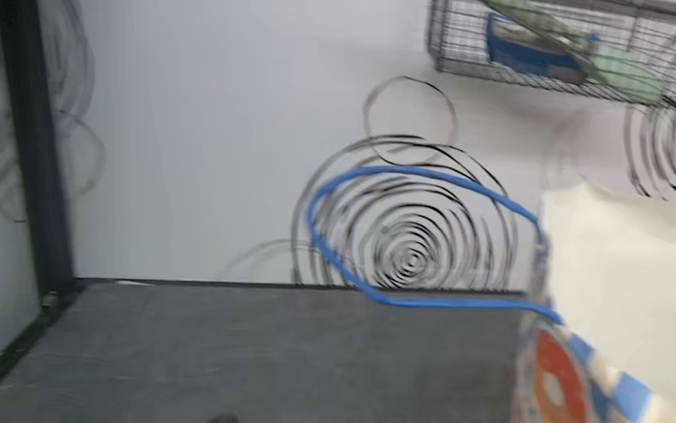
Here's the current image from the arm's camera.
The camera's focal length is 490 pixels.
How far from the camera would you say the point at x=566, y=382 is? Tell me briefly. Around 18.4 cm.
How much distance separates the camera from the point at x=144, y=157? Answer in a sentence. I'd estimate 69.8 cm.
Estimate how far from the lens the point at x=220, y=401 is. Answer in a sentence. The point at x=220, y=401 sits about 53.3 cm away.
